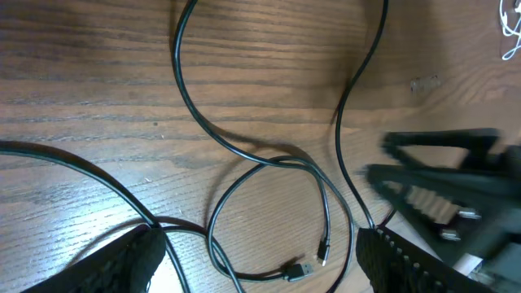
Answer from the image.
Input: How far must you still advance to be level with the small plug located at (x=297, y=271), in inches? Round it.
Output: Counting only the direction the gripper points, the small plug located at (x=297, y=271) is ahead of the jaw tips by 5 inches.
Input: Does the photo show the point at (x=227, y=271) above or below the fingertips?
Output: The point at (x=227, y=271) appears below the fingertips in the photo.
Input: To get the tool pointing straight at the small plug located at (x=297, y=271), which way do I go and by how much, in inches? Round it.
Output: Lining up the fingers on the small plug located at (x=297, y=271) means moving them 1 inch to the right and 7 inches down.
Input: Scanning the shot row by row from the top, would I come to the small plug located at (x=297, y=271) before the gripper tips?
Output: No.
